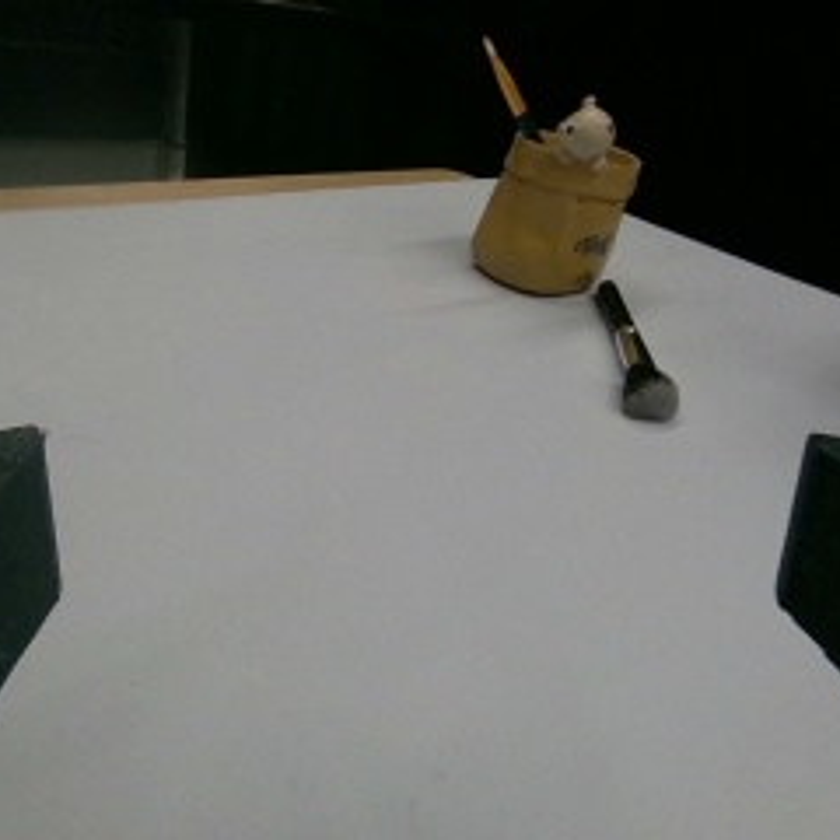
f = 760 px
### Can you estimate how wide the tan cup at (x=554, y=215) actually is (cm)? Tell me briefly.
The tan cup at (x=554, y=215) is roughly 7.4 centimetres across.

